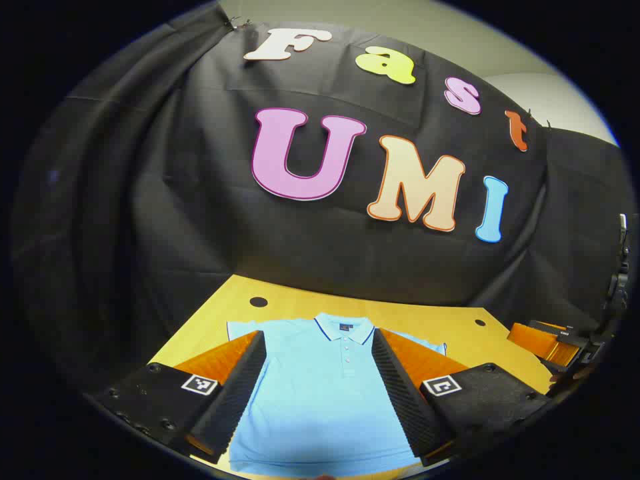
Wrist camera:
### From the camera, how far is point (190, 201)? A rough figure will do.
23 inches

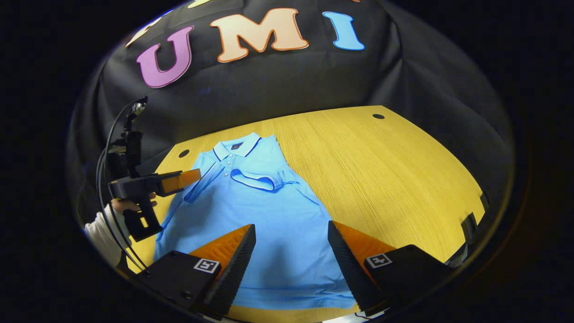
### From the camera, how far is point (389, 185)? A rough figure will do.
11 inches

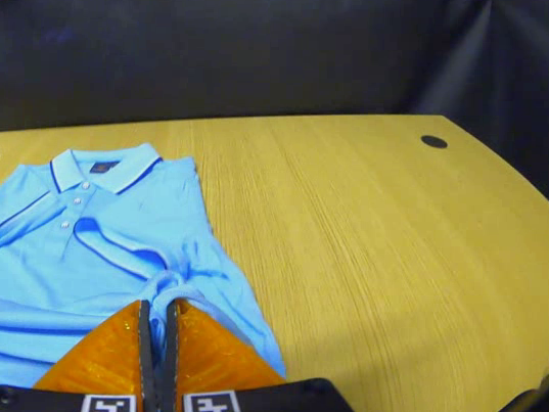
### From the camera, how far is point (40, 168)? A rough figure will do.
15 inches

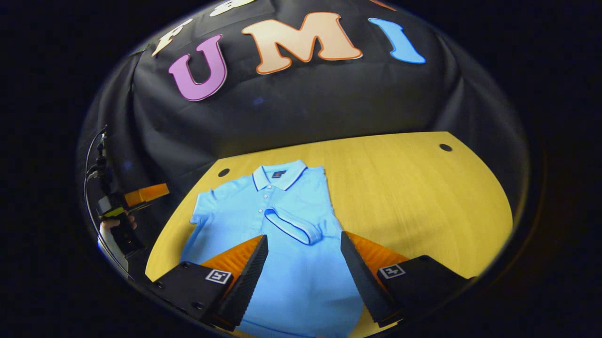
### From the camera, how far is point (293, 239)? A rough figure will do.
10 inches

